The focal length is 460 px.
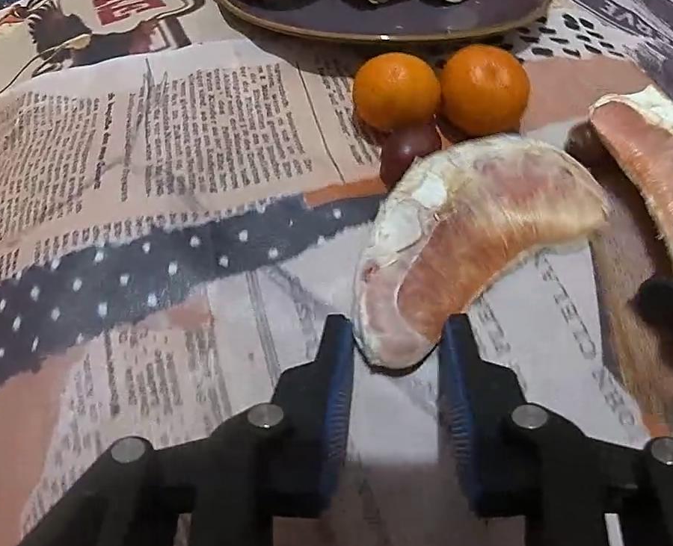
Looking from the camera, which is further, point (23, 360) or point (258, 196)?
point (258, 196)

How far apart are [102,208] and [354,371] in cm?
10.3

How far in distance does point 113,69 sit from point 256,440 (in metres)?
0.183

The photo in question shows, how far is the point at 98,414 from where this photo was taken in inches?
4.54

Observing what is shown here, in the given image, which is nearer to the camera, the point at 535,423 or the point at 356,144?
the point at 535,423

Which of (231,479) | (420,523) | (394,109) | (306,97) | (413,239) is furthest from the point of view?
(306,97)

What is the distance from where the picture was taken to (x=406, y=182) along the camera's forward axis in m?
0.137

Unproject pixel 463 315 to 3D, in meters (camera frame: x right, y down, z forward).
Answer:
(0.033, 0.012, 0.118)

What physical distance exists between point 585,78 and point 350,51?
0.118m

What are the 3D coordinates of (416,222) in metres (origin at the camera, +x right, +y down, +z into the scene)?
(0.023, -0.014, 0.129)

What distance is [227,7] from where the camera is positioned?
193 mm

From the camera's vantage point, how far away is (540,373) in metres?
0.124

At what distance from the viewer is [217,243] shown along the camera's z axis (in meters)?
0.147

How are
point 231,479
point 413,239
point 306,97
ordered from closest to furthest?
point 231,479
point 413,239
point 306,97

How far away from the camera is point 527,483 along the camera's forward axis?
0.068m

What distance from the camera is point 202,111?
174 millimetres

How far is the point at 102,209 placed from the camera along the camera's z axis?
148 millimetres

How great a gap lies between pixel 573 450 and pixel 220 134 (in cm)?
15.9

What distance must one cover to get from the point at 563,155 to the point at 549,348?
2.75 inches

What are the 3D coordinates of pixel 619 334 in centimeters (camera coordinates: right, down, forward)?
(8.9, 2.2, 12.7)

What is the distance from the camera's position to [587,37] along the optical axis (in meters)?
0.205

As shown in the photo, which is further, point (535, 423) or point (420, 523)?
point (420, 523)

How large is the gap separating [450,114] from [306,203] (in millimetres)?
66
